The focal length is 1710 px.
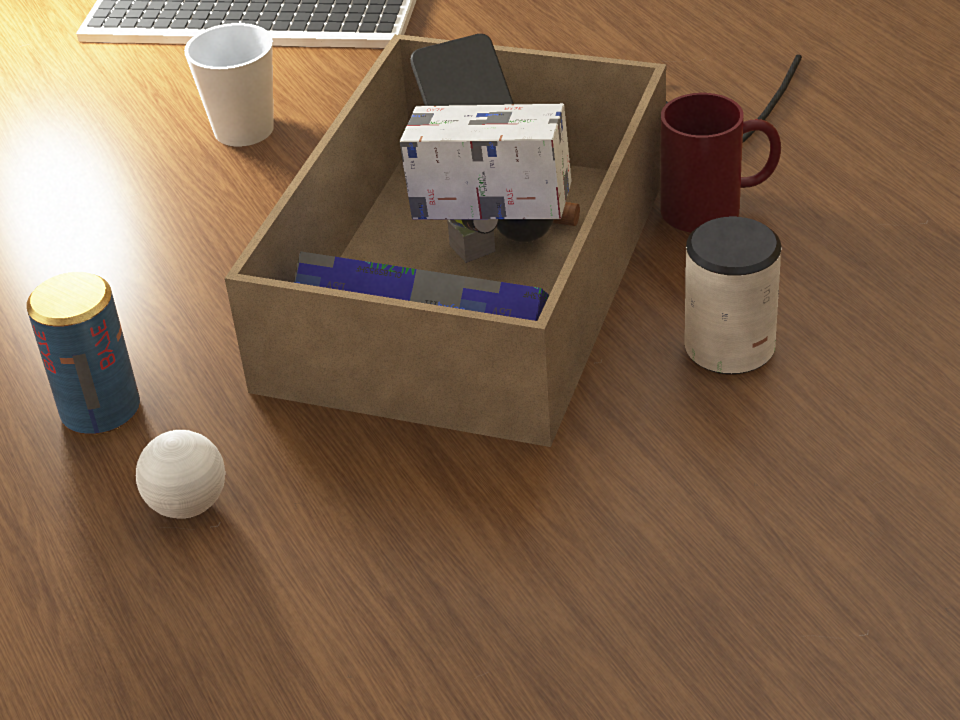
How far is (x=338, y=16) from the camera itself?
183.8 cm

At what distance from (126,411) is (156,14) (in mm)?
649

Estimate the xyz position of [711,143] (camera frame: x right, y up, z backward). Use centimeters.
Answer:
(19.9, 18.6, -146.8)

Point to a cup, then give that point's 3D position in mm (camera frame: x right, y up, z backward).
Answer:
(236,87), at (-233, 261, -1634)

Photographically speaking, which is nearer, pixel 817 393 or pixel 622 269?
pixel 817 393

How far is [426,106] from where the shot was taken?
1.435m

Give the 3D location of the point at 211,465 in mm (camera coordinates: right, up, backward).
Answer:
(-200, -79, -1271)

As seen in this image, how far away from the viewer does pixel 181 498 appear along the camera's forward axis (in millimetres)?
1262

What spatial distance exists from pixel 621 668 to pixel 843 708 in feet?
0.491

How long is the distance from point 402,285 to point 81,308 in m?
0.250

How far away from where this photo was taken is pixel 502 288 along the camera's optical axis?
1.340m

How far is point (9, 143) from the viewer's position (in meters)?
1.720

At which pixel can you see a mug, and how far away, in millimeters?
[708,160], 1480 millimeters

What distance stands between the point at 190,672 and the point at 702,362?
48.0 cm

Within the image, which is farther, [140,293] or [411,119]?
[140,293]

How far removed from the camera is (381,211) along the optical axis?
1584 millimetres

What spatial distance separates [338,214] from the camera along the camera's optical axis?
151.3 centimetres

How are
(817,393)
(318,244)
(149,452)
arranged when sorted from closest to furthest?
(149,452)
(817,393)
(318,244)

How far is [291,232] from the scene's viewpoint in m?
1.420
